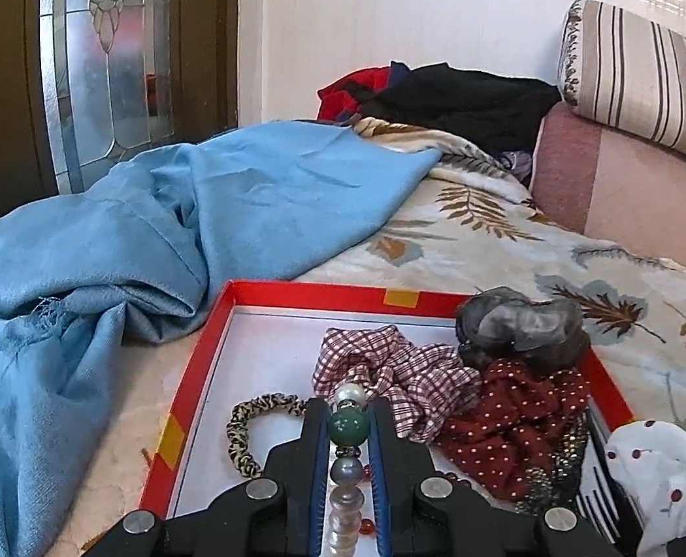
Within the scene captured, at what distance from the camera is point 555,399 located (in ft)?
0.60

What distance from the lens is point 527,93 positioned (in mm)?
679

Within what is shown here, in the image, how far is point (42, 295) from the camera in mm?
224

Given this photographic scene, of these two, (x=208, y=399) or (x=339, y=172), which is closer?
(x=208, y=399)

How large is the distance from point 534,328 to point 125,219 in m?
0.32

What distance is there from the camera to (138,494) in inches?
6.52

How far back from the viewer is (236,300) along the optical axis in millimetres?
291

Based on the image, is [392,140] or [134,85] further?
[134,85]

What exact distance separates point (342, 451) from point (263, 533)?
0.05 meters

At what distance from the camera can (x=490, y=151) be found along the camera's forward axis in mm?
670

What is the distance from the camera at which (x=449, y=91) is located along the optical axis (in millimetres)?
727

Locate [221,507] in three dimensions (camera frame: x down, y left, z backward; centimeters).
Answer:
(4.6, 2.5, -7.0)

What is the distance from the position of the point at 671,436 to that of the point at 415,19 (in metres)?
1.02

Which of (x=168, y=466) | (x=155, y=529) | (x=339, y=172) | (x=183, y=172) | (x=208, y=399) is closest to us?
(x=155, y=529)

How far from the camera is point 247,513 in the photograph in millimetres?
68

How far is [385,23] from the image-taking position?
0.87 m

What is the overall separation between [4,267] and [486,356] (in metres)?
0.40

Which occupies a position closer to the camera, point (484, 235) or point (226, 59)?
point (484, 235)

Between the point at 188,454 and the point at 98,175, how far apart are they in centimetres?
88.5

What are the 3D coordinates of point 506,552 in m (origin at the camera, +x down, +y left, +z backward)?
(0.052, -0.031, -0.059)

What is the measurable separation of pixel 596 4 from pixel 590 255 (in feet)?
1.68

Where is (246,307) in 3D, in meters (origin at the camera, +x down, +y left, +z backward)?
(0.021, 0.072, -0.292)

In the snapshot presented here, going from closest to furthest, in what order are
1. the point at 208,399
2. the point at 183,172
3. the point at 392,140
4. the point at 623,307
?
1. the point at 208,399
2. the point at 623,307
3. the point at 183,172
4. the point at 392,140
